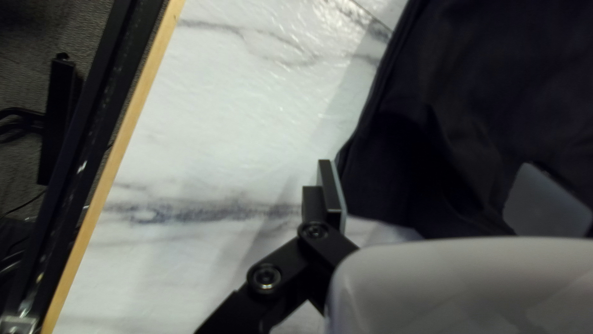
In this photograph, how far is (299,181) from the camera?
0.223 meters

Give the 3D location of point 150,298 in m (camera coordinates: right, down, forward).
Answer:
(-0.092, 0.087, 0.219)

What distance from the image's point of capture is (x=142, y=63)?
17.3 centimetres

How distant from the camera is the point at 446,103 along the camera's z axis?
0.674 ft

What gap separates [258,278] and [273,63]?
129 mm

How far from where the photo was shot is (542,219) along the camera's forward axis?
130 mm

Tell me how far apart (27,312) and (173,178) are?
0.412ft

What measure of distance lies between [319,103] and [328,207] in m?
0.107

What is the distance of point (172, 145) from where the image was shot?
18.5 cm

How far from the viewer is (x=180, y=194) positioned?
19.7cm

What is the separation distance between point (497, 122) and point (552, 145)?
6.8cm

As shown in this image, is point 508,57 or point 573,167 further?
point 573,167

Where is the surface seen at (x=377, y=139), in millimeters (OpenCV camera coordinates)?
(63, -21, 226)

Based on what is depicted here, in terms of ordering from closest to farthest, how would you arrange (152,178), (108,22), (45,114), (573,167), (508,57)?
(108,22), (152,178), (508,57), (573,167), (45,114)

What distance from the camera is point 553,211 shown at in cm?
12.4

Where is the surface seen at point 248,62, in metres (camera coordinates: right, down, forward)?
(-0.021, -0.059, 0.181)

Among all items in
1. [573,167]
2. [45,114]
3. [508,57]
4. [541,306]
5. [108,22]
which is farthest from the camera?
[45,114]

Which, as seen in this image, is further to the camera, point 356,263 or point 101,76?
point 101,76

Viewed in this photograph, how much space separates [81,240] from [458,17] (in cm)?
26.4

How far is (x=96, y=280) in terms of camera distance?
0.658ft

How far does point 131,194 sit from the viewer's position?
18.7 centimetres

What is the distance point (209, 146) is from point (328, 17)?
0.101 meters

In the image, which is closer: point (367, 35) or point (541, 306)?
point (541, 306)
